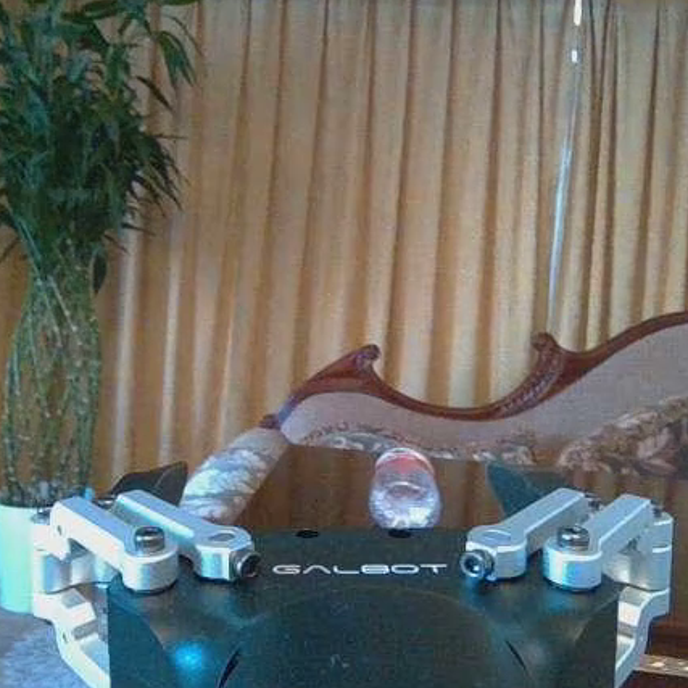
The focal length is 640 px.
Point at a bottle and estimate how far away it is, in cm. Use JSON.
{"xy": [403, 492], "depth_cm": 59.8}
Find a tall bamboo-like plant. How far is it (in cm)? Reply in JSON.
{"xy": [63, 150], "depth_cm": 192.6}
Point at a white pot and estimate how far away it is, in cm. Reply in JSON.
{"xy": [8, 521], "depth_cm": 194.2}
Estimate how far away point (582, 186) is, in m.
2.504
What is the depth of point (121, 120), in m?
2.010
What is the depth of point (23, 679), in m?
1.651
